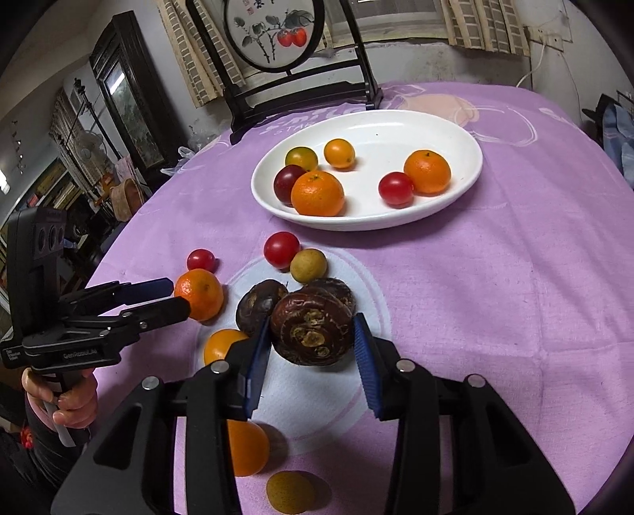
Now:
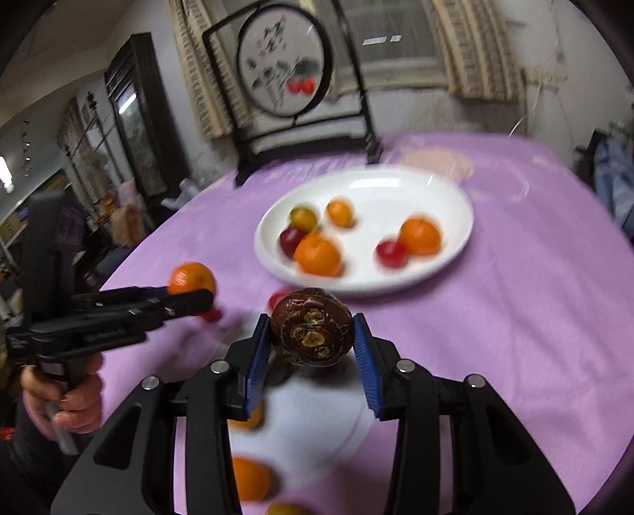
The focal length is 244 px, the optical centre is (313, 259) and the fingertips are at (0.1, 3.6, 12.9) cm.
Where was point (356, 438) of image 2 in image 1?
[355, 410]
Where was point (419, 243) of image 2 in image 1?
[426, 178]
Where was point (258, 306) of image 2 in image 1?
[255, 255]
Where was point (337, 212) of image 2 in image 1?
[336, 153]
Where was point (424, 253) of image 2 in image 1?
[432, 190]
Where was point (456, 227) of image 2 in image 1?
[465, 165]
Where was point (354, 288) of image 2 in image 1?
[358, 224]
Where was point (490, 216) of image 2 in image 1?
[499, 157]
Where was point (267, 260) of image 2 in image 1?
[263, 206]
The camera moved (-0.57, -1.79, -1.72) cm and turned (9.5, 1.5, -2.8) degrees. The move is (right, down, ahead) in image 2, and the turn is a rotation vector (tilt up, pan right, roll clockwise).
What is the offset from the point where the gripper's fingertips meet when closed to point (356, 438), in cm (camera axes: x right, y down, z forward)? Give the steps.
Match in image 1: (355, 410)
Lens distortion: too large to triangulate
Estimated depth ≈ 12.4 cm
Right of the camera ≈ 2.7 cm
Down from the camera ≈ 11.5 cm
Offset = (right, down, depth) − fingertips = (2.7, 11.5, 12.4) − (0.1, 3.6, 12.9) = (2.6, 7.9, -0.5) cm
Between the fingers? no
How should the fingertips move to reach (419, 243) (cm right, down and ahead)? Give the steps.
Match in image 1: (426, 178)
Lens distortion: too large to triangulate
Estimated depth ≈ 21.2 cm
Right of the camera ≈ 9.8 cm
Down from the camera ≈ -1.4 cm
Offset = (right, down, depth) − fingertips = (9.8, -1.4, 21.2) − (0.1, 3.6, 12.9) = (9.7, -5.0, 8.3) cm
Between the fingers? no
